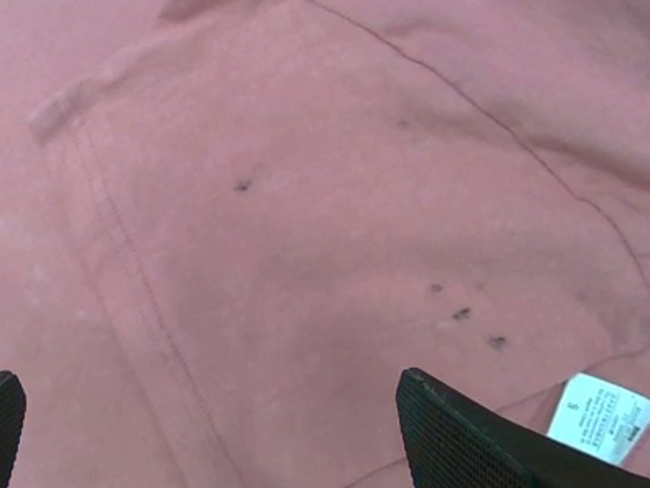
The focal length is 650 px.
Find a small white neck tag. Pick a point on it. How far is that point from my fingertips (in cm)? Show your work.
Where the fingertips would meet: at (205, 386), depth: about 14.9 cm
Small white neck tag: at (599, 419), depth: about 22.1 cm
Forward = object depth - fingertip depth = 22.1 - 14.9 = 7.2 cm
Right of the fingertips: about 13.2 cm
Down from the fingertips: about 2.1 cm
Straight-line distance = sqrt(forward^2 + right^2 + down^2) = sqrt(7.2^2 + 13.2^2 + 2.1^2) = 15.2 cm
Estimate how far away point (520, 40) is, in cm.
22.2
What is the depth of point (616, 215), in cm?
21.9
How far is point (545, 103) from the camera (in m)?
0.221
